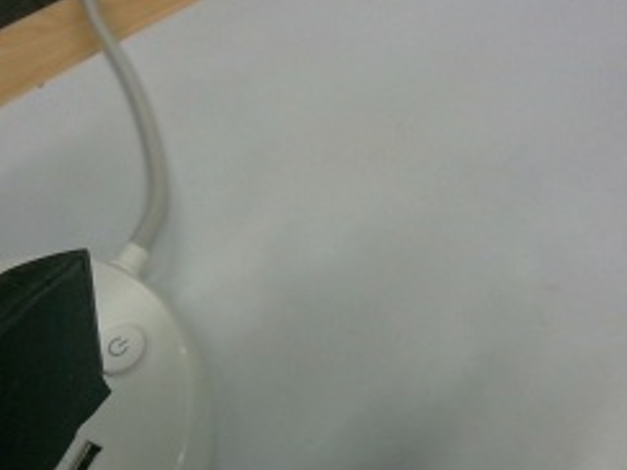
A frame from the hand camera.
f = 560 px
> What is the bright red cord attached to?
The cord is whitish, not red; it's attached to a rounded device.
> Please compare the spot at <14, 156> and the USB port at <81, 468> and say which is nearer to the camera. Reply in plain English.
The USB port at <81, 468>.
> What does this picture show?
A white, rounded device with a power button and a thick pale cord sits on a pale surface, partly hidden by a dark gripper finger at the left edge.
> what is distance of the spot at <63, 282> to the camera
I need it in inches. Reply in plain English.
Maybe 3.1 inches.
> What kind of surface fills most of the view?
It is a plain, pale greyish-white surface.
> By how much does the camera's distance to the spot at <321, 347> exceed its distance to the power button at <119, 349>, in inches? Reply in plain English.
The gap is 1.2 inches.
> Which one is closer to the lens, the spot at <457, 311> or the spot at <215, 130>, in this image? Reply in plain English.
The spot at <457, 311>, it seems.
